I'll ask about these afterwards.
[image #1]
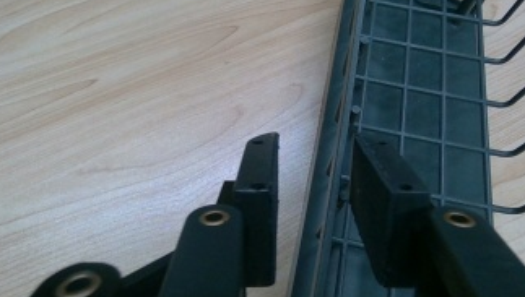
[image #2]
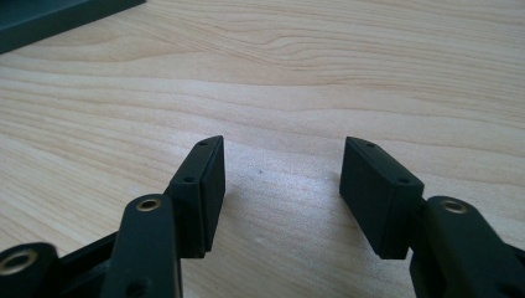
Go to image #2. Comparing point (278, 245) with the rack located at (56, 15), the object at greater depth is the rack located at (56, 15).
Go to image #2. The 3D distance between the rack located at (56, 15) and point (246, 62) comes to 12.6 cm.
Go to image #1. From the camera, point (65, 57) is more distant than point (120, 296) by 17.0 cm.
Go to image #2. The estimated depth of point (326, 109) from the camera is 13.0 cm.
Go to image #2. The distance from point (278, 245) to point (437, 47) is 13.5 cm.
